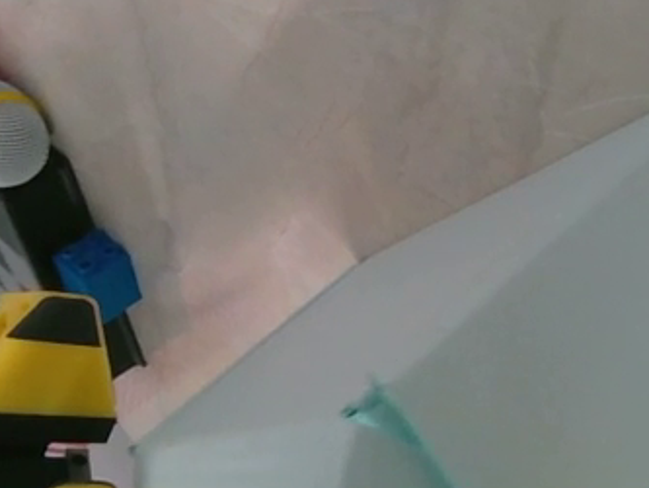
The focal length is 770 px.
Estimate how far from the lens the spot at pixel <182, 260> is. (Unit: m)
0.396 m
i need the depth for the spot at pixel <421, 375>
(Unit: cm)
9.8 cm
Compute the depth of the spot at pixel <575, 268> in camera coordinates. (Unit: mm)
115 mm
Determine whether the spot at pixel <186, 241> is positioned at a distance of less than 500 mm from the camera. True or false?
True
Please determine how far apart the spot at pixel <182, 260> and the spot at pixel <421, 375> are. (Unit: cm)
31.0 cm
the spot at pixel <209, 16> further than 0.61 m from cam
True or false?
False
